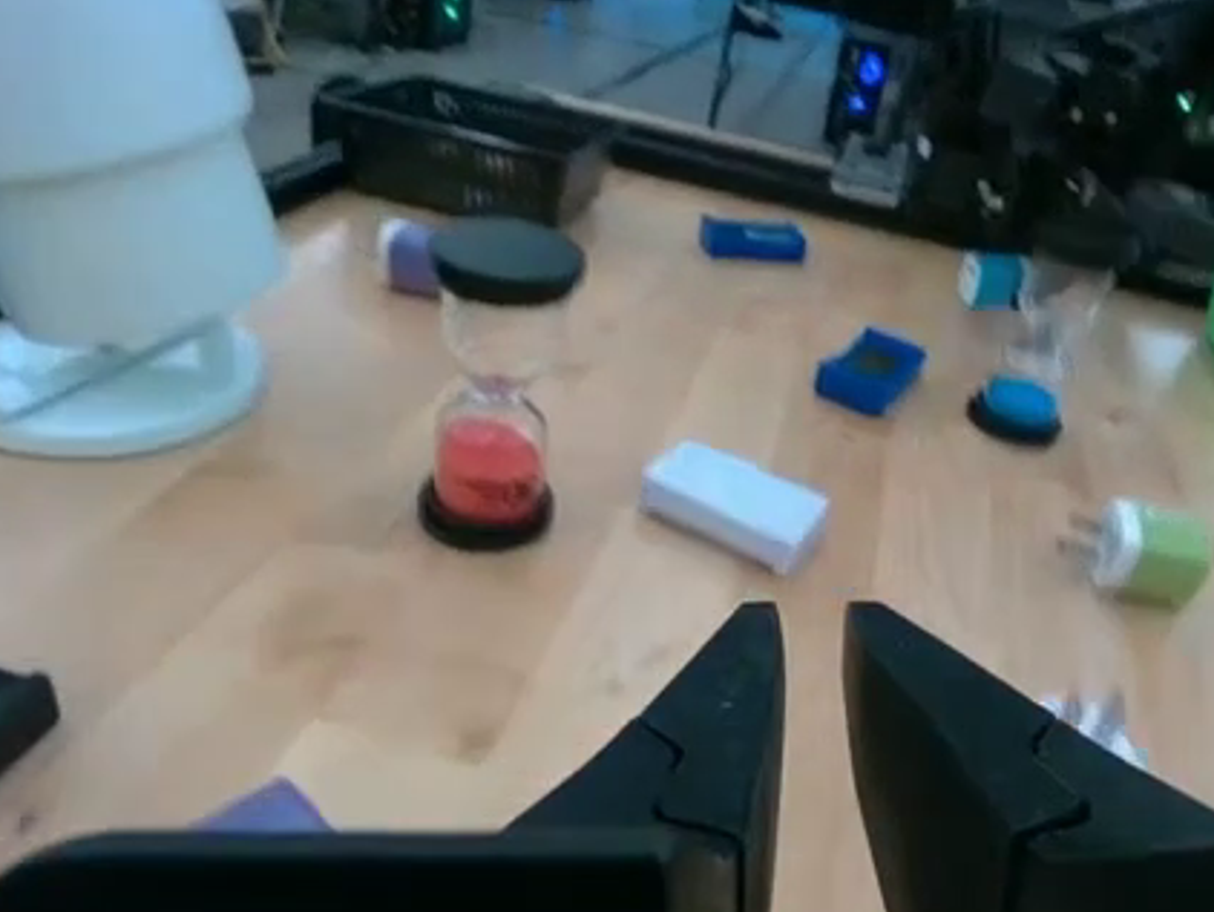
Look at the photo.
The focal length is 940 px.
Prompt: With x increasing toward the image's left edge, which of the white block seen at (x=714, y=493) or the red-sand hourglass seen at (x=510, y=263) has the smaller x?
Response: the white block

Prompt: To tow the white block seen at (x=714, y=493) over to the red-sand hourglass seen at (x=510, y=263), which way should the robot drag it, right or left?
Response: left

